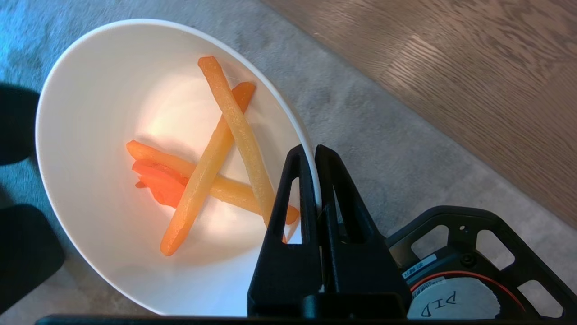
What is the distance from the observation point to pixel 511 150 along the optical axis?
28.15 inches

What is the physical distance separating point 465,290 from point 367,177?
551 millimetres

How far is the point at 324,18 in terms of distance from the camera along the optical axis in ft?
2.35

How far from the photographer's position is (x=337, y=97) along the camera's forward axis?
29.56 inches

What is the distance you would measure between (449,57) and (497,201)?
389 mm

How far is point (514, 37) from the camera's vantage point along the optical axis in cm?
67.0

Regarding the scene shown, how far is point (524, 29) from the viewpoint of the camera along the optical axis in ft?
2.19

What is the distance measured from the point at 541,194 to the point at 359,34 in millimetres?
610

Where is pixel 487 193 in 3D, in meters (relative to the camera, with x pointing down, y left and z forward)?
(0.077, -0.508, 0.740)

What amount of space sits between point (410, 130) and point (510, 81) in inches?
9.97

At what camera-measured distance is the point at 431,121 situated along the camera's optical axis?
0.73 meters

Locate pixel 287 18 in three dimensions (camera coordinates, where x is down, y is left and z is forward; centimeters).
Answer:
(-36.3, 0.6, 72.4)

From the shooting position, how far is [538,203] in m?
0.73

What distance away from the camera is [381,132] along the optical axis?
0.75 meters

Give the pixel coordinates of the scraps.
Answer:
(212, 157)
